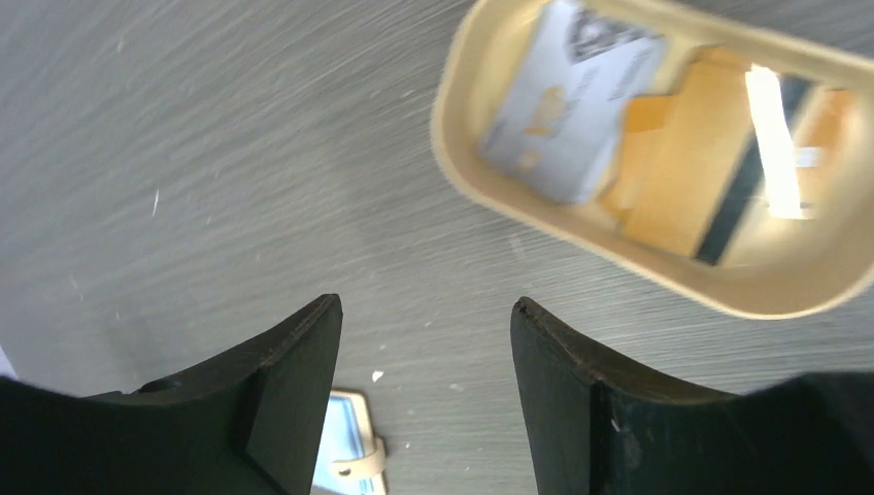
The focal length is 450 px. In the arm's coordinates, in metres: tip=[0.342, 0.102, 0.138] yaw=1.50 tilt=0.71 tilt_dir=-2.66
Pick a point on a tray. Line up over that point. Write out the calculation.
Tray: pixel (622, 259)
Spot straight below the gripper: (514, 228)
Offset right in the picture ~ 0.059 m
Offset up in the picture ~ -0.001 m
Picture right, in the arm's axes = (cos(yaw), sin(yaw)) = (cos(1.50), sin(1.50)) = (0.071, 0.997)
Picture up, in the arm's axes = (-sin(yaw), cos(yaw)) = (-0.997, 0.071)
Move = offset right * picture right + offset up * picture up = 0.059 * (0.071, 0.997) + (-0.001) * (-0.997, 0.071) = (0.005, 0.059) m
New position = tip + move = (0.342, 0.102) + (0.005, 0.059) = (0.347, 0.161) m
Length of the move = sqrt(0.005**2 + 0.059**2) = 0.059 m
Lined up already (within 0.02 m)? 0.059 >= 0.02, so no
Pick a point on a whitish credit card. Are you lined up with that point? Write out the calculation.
Whitish credit card: pixel (572, 103)
Spot straight below the gripper: (514, 228)
Offset right in the picture ~ 0.028 m
Offset up in the picture ~ 0.068 m
Picture right, in the arm's axes = (cos(yaw), sin(yaw)) = (cos(1.50), sin(1.50)) = (0.071, 0.997)
Picture up, in the arm's axes = (-sin(yaw), cos(yaw)) = (-0.997, 0.071)
Move = offset right * picture right + offset up * picture up = 0.028 * (0.071, 0.997) + 0.068 * (-0.997, 0.071) = (-0.066, 0.033) m
New position = tip + move = (0.342, 0.102) + (-0.066, 0.033) = (0.276, 0.135) m
Length of the move = sqrt((-0.066)**2 + 0.033**2) = 0.074 m
Lined up (within 0.02 m)? 0.074 >= 0.02, so no
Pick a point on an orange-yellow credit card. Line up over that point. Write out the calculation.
Orange-yellow credit card: pixel (700, 175)
Spot straight below the gripper: (514, 228)
Offset right in the picture ~ 0.089 m
Offset up in the picture ~ 0.035 m
Picture right, in the arm's axes = (cos(yaw), sin(yaw)) = (cos(1.50), sin(1.50)) = (0.071, 0.997)
Picture up, in the arm's axes = (-sin(yaw), cos(yaw)) = (-0.997, 0.071)
Move = offset right * picture right + offset up * picture up = 0.089 * (0.071, 0.997) + 0.035 * (-0.997, 0.071) = (-0.029, 0.091) m
New position = tip + move = (0.342, 0.102) + (-0.029, 0.091) = (0.313, 0.193) m
Length of the move = sqrt((-0.029)**2 + 0.091**2) = 0.096 m
Lined up already (within 0.02 m)? 0.096 >= 0.02, so no
